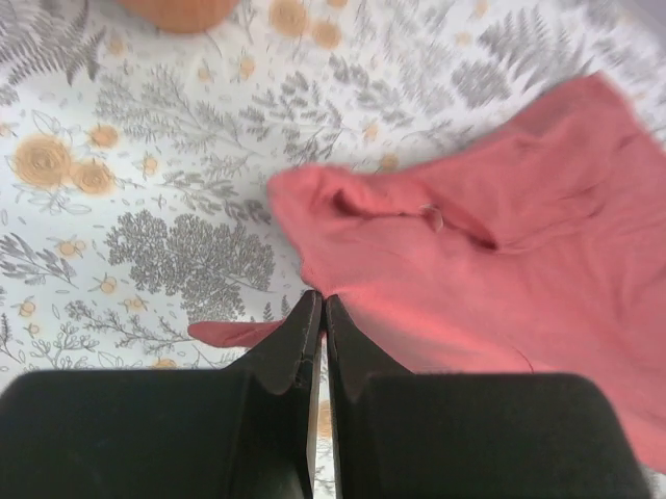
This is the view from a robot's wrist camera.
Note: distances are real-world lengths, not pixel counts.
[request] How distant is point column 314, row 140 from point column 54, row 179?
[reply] 23.9 cm.
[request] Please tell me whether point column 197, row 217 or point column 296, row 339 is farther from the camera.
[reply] Point column 197, row 217.
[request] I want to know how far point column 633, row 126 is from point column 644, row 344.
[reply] 26.7 cm.
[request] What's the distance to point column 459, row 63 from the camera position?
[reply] 44.5 cm.
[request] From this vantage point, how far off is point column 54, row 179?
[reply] 35.6 cm.
